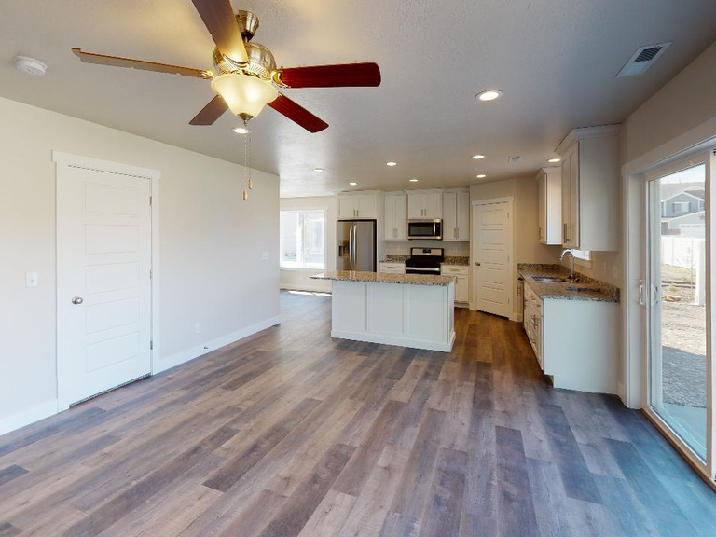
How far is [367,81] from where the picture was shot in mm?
1550

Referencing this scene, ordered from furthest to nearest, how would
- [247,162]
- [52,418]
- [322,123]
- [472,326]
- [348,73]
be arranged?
[472,326], [247,162], [52,418], [322,123], [348,73]

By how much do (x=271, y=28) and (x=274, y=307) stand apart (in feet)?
15.0

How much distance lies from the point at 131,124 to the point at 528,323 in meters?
5.03

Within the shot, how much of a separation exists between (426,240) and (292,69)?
21.3 ft

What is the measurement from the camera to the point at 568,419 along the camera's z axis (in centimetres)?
285

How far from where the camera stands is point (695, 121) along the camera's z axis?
209 cm

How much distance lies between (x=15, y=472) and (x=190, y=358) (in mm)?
2049

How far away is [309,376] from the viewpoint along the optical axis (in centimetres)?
375

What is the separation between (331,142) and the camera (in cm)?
373

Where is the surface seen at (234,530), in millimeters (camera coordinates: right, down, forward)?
(-601, 1275, 1750)

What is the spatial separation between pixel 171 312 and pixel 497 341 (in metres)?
4.14

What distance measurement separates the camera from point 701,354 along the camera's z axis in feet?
7.58

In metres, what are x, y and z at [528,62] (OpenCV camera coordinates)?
(0.97, -1.18, 2.09)

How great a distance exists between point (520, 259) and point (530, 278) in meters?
1.51

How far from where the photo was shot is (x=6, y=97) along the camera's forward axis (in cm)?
256

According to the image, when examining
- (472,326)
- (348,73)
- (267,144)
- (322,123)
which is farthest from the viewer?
(472,326)

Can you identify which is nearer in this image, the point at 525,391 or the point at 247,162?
the point at 525,391

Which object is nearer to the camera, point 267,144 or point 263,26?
point 263,26

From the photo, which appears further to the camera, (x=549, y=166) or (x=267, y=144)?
(x=549, y=166)

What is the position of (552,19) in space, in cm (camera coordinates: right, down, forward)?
(89, -114, 167)

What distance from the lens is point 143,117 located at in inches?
117

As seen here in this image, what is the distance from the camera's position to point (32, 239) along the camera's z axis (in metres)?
2.78
